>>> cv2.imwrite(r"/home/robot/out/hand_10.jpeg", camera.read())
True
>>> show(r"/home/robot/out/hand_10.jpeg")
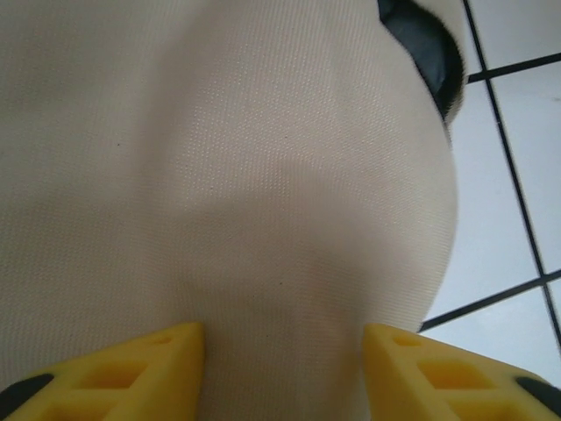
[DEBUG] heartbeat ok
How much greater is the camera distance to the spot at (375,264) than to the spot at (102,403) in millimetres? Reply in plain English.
Just about 40 millimeters.
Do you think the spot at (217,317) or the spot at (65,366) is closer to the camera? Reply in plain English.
The spot at (65,366) is the nearer one.
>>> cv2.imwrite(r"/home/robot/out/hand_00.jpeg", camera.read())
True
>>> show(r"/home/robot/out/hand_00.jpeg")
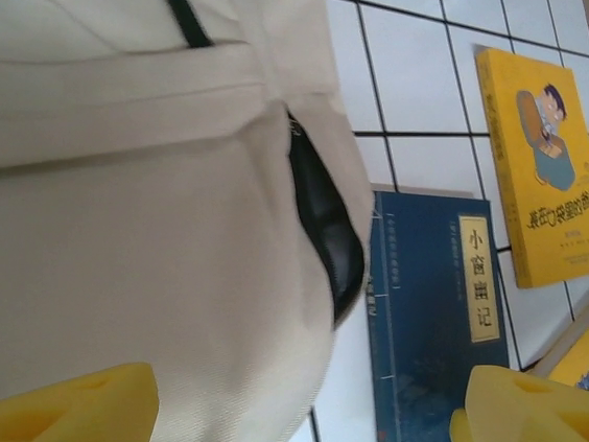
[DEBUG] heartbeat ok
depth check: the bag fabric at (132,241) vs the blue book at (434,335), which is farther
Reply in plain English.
That's the blue book.
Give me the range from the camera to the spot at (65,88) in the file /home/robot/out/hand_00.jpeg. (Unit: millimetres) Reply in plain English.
Roughly 156 millimeters from the viewpoint.
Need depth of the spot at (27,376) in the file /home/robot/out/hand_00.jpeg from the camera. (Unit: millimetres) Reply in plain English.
Around 126 millimeters.
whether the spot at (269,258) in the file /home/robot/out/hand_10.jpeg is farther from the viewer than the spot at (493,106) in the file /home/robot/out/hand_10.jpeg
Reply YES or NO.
NO.
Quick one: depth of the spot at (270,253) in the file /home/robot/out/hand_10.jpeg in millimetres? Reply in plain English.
Its depth is about 93 millimeters.
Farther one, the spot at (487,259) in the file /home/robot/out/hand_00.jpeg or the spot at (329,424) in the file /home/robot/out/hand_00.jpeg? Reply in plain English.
The spot at (487,259) in the file /home/robot/out/hand_00.jpeg is further away.
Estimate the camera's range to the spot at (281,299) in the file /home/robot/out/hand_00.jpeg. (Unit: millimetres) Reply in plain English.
I'd estimate 176 millimeters.
